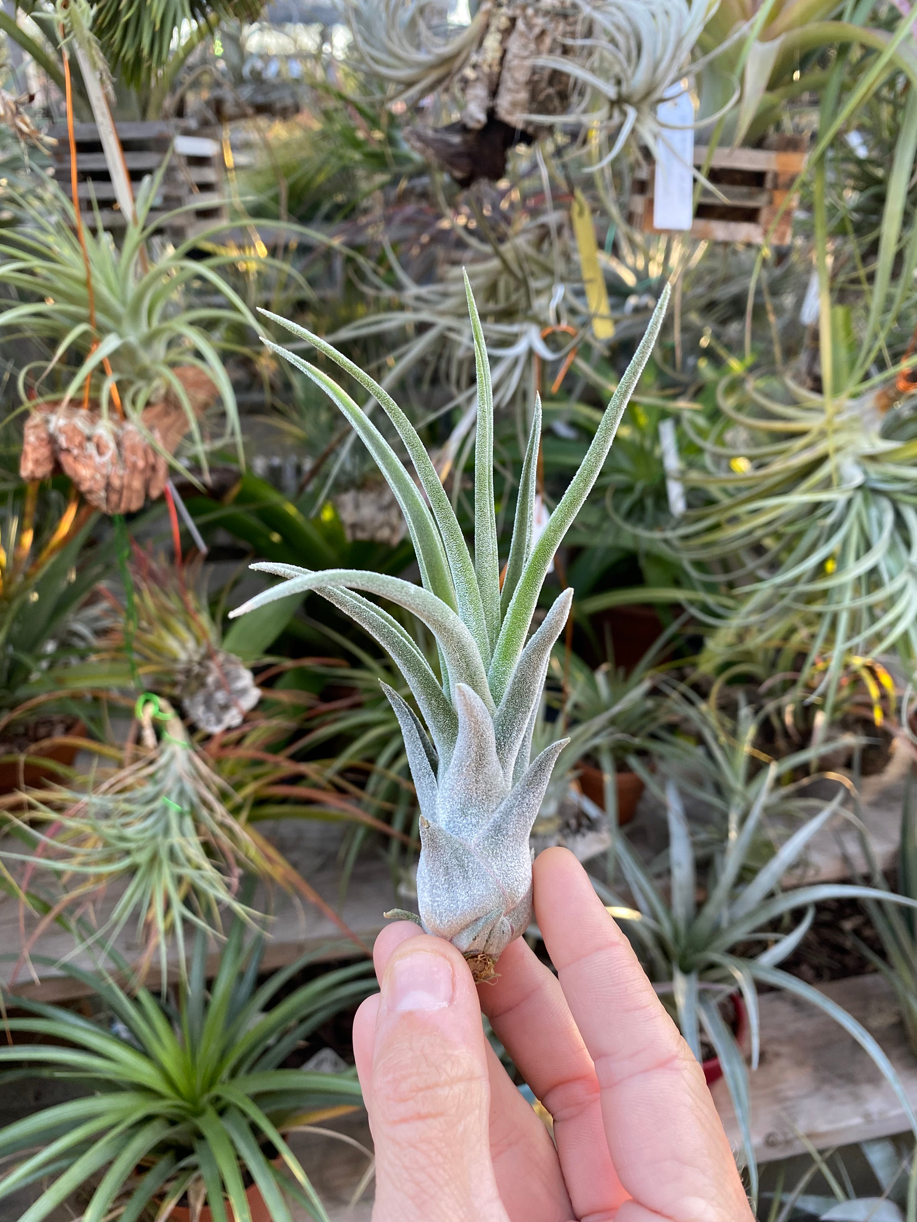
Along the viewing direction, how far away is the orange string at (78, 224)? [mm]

400

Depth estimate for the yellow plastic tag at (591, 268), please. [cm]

57.4

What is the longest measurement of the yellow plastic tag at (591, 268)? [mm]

98

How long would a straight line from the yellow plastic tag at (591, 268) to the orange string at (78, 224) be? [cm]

31.2

